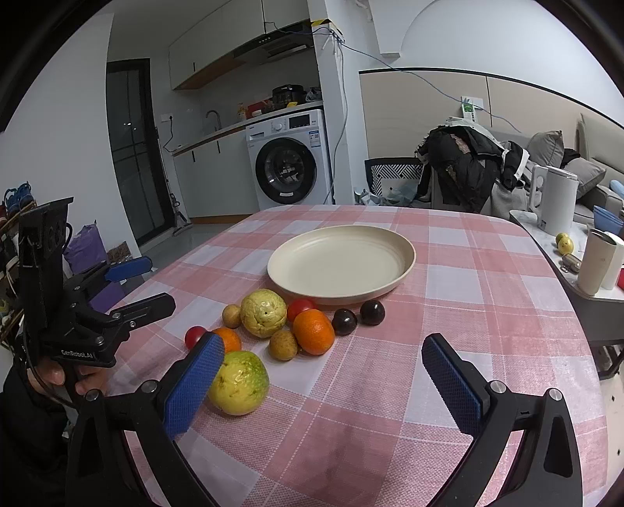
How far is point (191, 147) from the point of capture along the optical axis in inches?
82.25

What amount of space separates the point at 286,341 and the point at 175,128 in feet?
10.228

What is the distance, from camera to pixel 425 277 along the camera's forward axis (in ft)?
1.029

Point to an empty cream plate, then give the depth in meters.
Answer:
(406,254), 0.341 meters

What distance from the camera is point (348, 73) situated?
1.389 m

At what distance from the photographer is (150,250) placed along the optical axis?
7.245ft

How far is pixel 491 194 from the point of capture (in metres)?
1.042

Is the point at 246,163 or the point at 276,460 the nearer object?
the point at 276,460

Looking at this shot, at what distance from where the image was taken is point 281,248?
1.265 ft

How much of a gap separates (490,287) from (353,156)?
1644 mm

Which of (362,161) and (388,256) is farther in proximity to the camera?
(362,161)

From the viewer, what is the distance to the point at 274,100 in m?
1.720

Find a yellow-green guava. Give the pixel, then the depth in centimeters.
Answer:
(239, 382), 15.6 centimeters

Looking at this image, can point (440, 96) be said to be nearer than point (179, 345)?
No

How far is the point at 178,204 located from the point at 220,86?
5.053 ft

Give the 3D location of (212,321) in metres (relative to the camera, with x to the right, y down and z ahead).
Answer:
(-0.146, 0.069, 0.288)

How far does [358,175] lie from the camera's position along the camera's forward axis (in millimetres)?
1771

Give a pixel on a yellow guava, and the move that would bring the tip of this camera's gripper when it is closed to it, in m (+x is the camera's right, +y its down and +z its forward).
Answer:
(264,309), offset (-0.059, 0.003, 0.099)

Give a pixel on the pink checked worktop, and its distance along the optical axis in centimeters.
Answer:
(467, 281), 29.1 centimeters

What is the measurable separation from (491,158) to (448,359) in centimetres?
144.5

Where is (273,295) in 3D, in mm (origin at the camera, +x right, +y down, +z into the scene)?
(-51, 27, 244)
